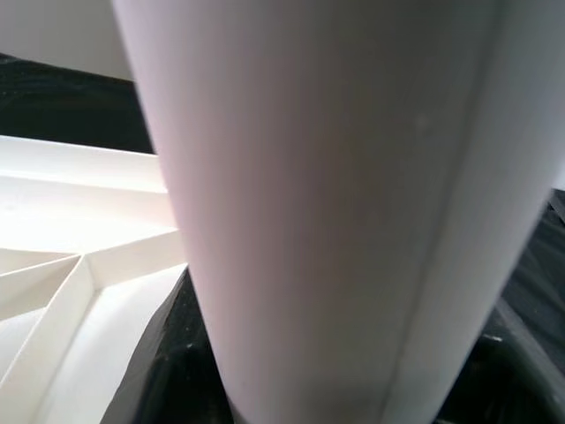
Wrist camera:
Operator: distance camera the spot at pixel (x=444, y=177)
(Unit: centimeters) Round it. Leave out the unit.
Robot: 5
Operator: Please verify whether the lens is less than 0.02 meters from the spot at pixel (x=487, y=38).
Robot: no
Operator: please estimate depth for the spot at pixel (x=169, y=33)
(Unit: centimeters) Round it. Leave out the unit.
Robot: 4
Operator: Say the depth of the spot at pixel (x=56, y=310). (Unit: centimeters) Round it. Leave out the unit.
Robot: 21
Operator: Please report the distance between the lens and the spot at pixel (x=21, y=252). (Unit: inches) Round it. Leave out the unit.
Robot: 10
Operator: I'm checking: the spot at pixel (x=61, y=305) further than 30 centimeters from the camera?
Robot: no
